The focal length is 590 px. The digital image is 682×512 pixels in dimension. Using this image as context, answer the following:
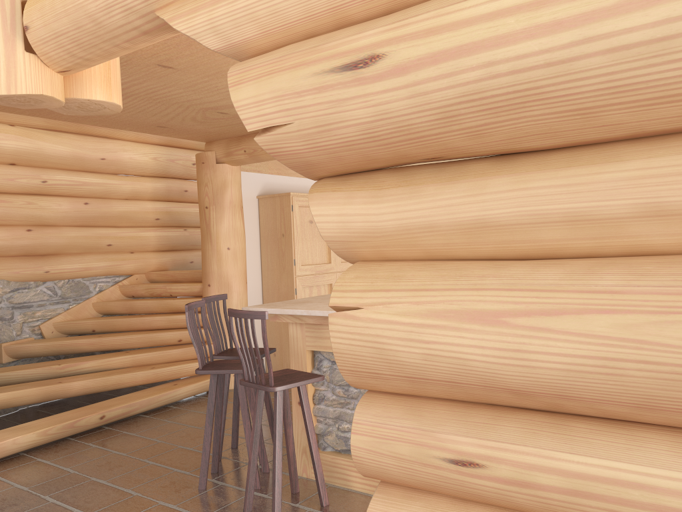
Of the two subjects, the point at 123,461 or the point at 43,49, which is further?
the point at 123,461

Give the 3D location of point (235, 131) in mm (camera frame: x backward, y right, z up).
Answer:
(-6714, -1200, 1412)

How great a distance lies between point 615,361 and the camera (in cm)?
147

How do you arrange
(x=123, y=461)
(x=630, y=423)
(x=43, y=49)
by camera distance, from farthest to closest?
(x=123, y=461)
(x=43, y=49)
(x=630, y=423)

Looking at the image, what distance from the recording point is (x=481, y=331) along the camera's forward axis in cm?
168

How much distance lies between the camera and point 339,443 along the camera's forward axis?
4190 millimetres

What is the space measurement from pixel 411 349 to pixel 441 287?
21 centimetres

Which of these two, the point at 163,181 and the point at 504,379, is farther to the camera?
the point at 163,181

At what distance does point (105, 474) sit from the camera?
15.0ft

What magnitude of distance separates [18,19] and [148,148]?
4.79 m

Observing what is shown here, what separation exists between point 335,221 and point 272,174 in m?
6.24

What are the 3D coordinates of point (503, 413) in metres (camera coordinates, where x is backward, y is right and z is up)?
(-1.78, 0.49, -0.47)

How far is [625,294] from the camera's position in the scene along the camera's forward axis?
1484 mm

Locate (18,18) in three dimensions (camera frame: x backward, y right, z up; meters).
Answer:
(-3.24, -1.77, 1.30)

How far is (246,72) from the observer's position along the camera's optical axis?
2190 mm

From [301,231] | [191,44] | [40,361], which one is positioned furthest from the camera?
[301,231]

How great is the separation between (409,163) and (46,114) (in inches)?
185

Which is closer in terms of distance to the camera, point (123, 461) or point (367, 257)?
point (367, 257)

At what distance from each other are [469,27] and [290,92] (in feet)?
2.14

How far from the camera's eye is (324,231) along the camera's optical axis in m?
2.14

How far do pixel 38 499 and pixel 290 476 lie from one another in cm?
179

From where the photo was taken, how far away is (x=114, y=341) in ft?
22.3

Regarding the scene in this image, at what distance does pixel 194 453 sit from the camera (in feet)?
16.3
